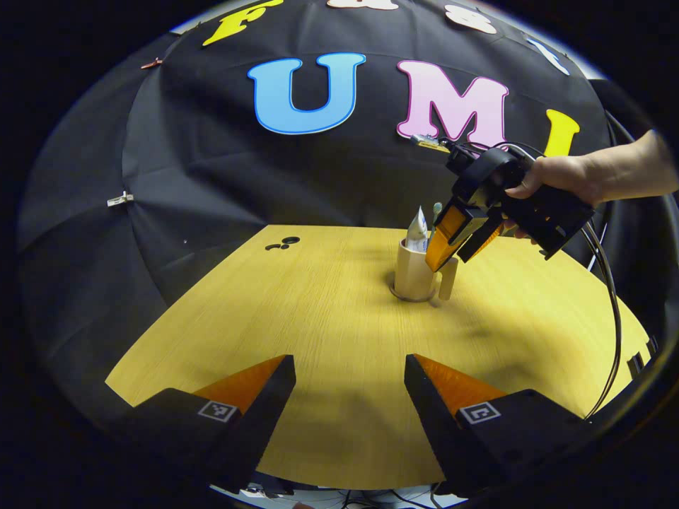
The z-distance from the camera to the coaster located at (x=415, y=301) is fifteen inches.
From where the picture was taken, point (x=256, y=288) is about seventeen inches away.
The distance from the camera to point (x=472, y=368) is nine inches.
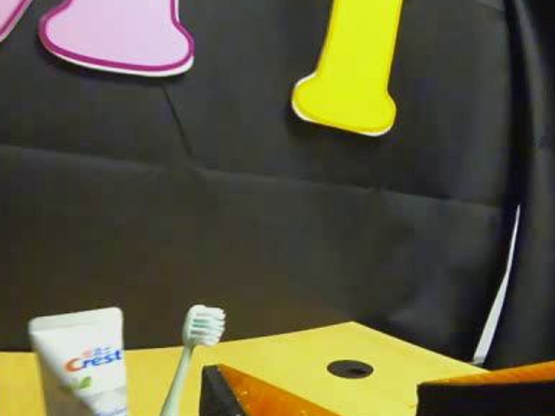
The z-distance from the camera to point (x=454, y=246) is twenty-nine inches.
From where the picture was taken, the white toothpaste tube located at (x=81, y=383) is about six inches away.
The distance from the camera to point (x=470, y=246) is thirty inches.
